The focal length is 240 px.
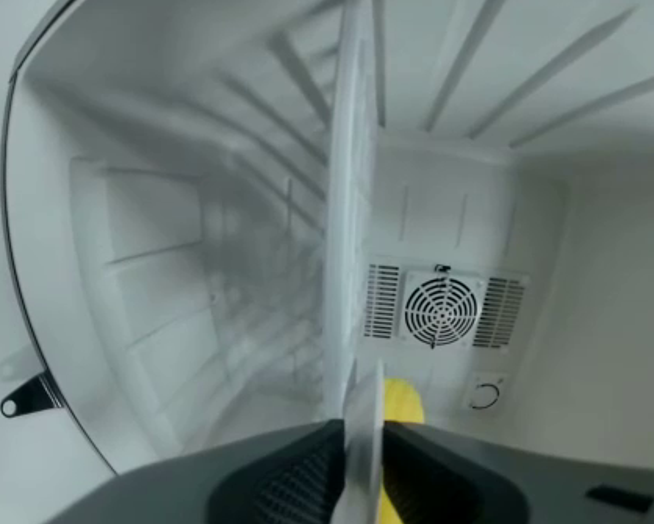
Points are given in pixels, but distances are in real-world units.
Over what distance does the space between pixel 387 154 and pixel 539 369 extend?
0.30 metres

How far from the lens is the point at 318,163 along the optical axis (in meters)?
0.24

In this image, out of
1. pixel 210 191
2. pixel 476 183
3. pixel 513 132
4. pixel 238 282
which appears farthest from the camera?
pixel 238 282

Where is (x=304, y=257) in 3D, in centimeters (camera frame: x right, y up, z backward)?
(-2.5, 0.5, -26.1)

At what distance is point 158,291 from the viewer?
0.616 ft

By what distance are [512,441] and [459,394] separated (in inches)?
3.89

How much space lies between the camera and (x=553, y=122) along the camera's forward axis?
108 millimetres

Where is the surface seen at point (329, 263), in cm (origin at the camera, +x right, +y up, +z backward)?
(0.1, 0.0, -7.5)

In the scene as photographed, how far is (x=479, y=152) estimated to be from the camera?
0.637ft

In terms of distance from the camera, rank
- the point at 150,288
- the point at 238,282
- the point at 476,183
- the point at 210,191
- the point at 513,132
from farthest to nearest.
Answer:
1. the point at 238,282
2. the point at 210,191
3. the point at 476,183
4. the point at 150,288
5. the point at 513,132

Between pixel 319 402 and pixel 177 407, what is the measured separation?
0.18 metres

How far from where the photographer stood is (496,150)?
18.4cm

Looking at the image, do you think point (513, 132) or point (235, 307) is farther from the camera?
point (235, 307)

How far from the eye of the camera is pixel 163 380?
0.18 m

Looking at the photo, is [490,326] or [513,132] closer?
[513,132]

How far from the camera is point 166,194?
19.0 centimetres

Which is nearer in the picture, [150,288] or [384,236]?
[150,288]

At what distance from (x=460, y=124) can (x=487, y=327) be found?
0.21m

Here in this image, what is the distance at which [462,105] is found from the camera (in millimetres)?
134

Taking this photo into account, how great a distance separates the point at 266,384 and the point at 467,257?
1.019ft

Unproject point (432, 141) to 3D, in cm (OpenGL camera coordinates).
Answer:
(9.4, 11.7, -20.2)

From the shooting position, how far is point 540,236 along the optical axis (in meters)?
0.19

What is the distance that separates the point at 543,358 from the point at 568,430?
3.48 inches
